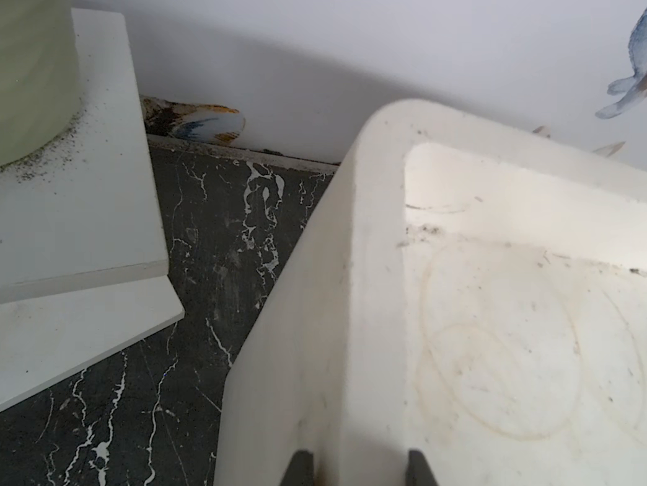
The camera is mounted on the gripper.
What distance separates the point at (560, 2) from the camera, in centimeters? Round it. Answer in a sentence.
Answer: The distance from the camera to the point at (560, 2) is 31 cm.
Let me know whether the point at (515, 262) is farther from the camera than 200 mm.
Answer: nope
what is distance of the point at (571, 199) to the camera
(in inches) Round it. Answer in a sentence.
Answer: The point at (571, 199) sits 5 in from the camera.
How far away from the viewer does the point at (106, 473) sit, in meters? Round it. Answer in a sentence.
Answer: The depth of the point at (106, 473) is 0.28 m.
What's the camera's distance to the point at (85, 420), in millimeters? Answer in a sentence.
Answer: The point at (85, 420) sits 290 mm from the camera.
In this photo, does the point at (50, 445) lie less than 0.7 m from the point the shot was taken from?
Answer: yep
